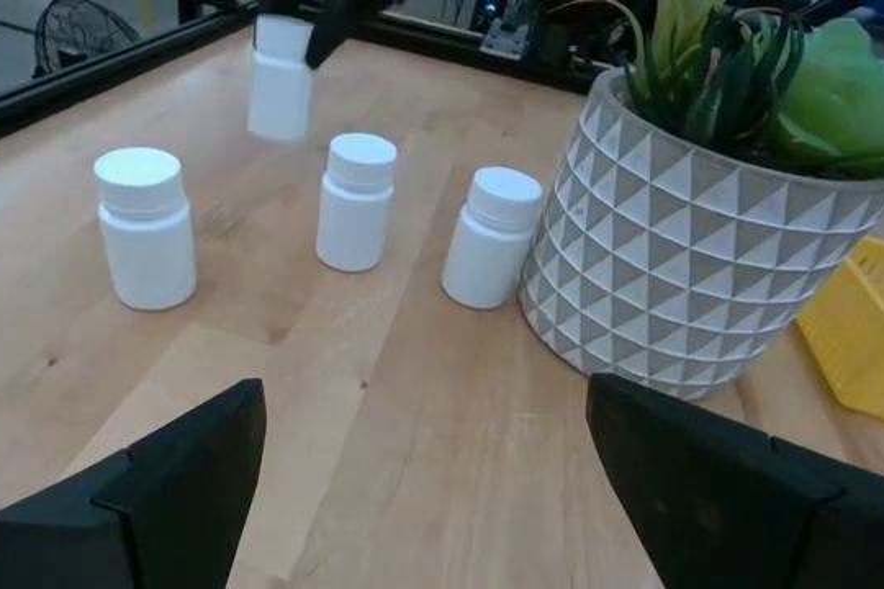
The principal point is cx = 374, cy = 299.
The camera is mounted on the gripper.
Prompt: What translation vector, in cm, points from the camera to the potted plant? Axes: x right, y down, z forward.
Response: [13.1, -4.2, 19.7]

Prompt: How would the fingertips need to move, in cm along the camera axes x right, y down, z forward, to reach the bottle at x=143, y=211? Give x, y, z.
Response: [-11.0, -5.7, 11.9]

